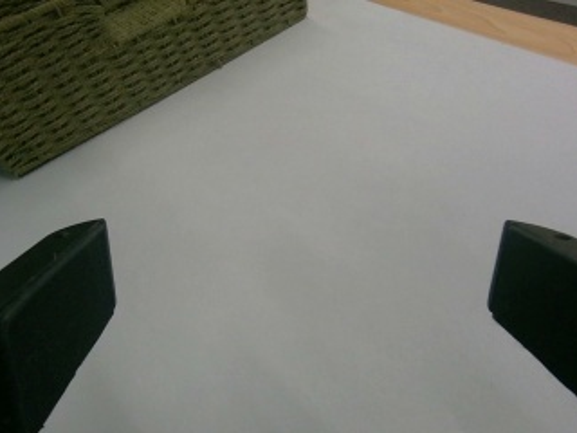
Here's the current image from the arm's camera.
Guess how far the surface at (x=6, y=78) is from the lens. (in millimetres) Maybe 311 millimetres.
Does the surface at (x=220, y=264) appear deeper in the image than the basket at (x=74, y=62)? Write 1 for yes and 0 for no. 0
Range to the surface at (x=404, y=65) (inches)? About 15.5 inches from the camera.
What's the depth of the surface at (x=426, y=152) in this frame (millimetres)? Roughly 321 millimetres from the viewpoint.
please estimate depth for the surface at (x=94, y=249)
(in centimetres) 8.1 centimetres.
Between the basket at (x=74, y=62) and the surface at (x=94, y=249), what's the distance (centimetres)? I'd say 33.2 centimetres.
